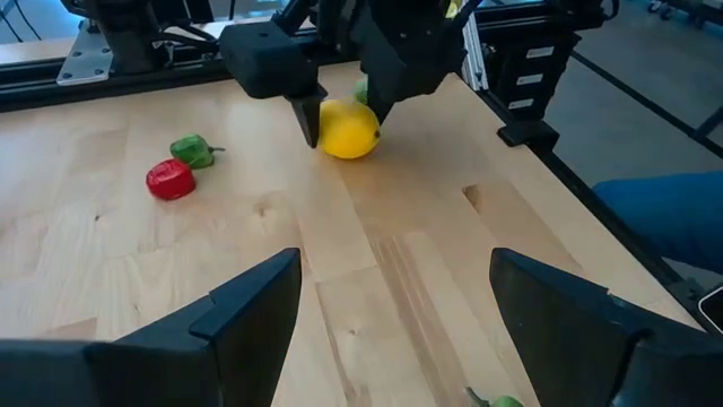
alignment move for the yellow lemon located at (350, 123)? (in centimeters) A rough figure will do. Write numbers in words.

Left: two centimetres, up: two centimetres

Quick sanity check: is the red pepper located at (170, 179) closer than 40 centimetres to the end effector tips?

Yes

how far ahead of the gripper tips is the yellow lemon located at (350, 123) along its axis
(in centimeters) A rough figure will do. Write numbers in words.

Twenty-two centimetres

